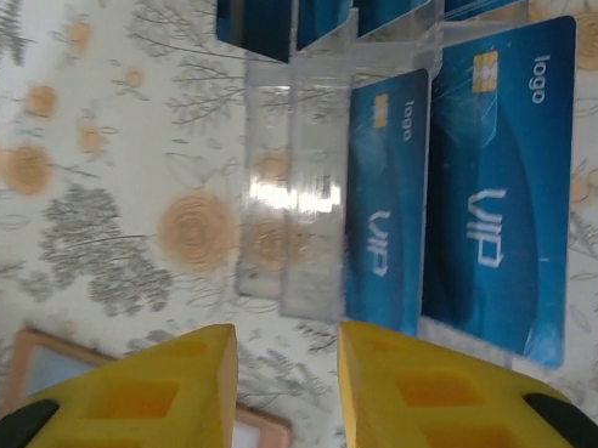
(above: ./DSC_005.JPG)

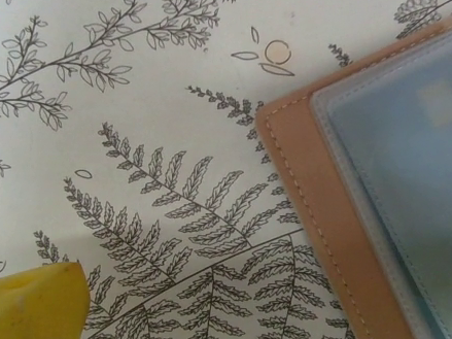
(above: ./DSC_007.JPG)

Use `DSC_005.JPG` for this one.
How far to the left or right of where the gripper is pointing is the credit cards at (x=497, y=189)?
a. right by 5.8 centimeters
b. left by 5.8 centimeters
a
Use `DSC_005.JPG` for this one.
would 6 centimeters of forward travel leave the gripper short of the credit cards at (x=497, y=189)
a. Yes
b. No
b
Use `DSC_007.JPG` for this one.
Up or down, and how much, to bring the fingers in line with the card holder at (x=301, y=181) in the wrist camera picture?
up by 0.9 centimeters
